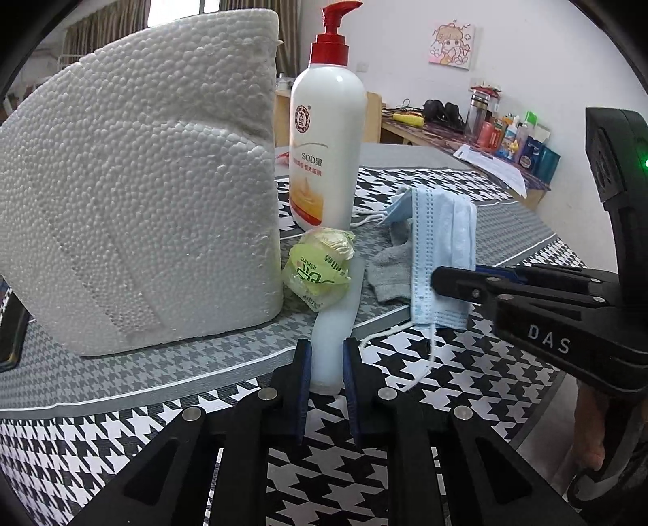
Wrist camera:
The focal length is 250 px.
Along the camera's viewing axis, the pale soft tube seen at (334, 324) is 0.137 m out.
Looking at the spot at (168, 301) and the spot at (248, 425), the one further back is the spot at (168, 301).
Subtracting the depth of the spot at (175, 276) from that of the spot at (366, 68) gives 1.272 m.
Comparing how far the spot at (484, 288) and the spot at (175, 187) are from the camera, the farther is the spot at (484, 288).
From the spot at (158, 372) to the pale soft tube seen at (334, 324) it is 0.112 m.
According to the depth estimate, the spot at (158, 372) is 0.119 m from the camera.
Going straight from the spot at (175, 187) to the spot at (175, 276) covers 0.044 m.
